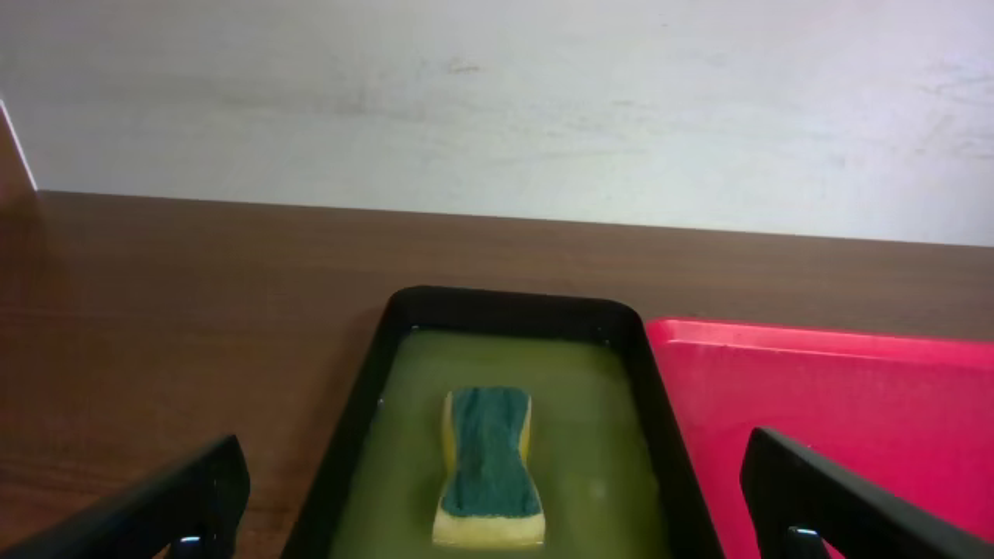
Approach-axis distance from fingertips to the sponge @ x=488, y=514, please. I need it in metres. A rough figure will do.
Approximately 0.10 m.
